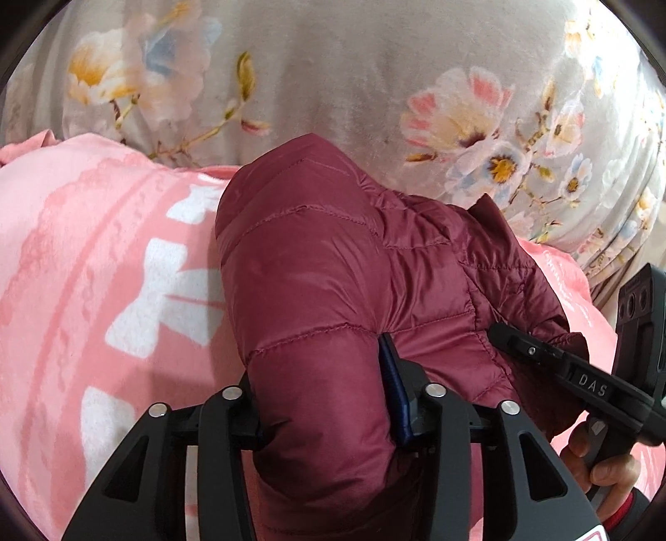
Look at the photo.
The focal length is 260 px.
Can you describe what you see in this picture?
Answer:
Black gripper jaws are at a puffy, quilted maroon item in front of pink and grey floral fabrics, with another black gripper and part of a person's hand at the right.
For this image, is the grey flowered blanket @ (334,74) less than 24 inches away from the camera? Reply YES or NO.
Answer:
YES
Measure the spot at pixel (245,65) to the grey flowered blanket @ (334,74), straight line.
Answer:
4.4 inches
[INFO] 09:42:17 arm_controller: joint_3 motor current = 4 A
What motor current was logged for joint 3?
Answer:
The logged motor current for joint 3 was 4 A.
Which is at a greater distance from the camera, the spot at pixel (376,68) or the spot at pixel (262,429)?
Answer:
the spot at pixel (376,68)
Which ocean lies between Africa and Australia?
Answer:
The Indian Ocean lies between Africa and Australia.
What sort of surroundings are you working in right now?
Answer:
I'm in front of soft fabrics, one pink with white bows and one grey with flowers.
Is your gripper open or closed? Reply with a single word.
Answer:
Open
